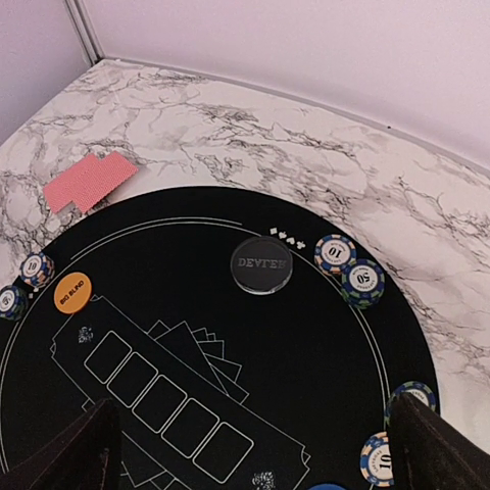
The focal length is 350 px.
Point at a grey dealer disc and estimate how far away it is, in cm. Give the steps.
Pixel: (259, 263)
Opposite edges: (230, 265), (292, 265)
Apparent size = 292 - 230 = 62 px
Actual size ≈ 6.0 cm
Depth = focal length * actual size / apparent size = 350 * 6.0 / 62 = 33.9 cm
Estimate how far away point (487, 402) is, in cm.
24.9
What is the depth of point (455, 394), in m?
0.259
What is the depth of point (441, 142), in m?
0.425
